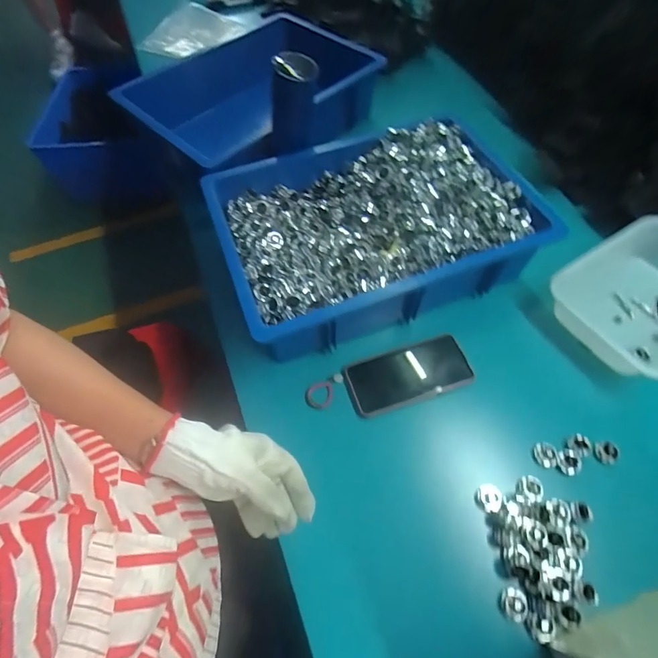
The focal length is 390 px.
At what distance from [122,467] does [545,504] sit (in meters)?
0.462

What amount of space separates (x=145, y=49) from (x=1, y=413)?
4.381 ft

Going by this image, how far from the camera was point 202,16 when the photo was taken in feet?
4.106

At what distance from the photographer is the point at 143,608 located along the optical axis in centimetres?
25.3

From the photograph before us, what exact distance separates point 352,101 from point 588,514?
94.5 cm

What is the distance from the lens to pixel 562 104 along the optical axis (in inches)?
43.36

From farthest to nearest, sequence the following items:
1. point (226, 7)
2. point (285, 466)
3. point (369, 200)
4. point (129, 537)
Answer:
point (226, 7) → point (369, 200) → point (285, 466) → point (129, 537)

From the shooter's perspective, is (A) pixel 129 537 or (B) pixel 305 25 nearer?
(A) pixel 129 537

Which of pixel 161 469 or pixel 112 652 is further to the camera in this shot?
pixel 161 469

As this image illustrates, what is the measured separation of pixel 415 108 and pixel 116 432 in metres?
1.043

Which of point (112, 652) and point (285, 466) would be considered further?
point (285, 466)

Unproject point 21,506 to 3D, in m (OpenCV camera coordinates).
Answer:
(-0.158, 0.091, 0.198)

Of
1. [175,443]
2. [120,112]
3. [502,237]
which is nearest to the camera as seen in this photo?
[175,443]

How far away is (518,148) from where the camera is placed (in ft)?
3.334

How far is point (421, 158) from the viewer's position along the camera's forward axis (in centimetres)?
64.9

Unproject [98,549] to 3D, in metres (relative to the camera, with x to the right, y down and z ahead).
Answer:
(-0.156, 0.149, 0.260)

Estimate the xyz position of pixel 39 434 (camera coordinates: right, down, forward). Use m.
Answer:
(-0.170, 0.062, 0.226)

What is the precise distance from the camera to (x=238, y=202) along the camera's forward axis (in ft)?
2.075

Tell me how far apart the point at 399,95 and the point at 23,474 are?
1106 millimetres

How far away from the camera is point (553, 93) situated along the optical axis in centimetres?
109.3

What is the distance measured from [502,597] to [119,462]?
41.8 centimetres

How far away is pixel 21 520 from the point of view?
7.77 inches

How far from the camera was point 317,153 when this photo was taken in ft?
2.178
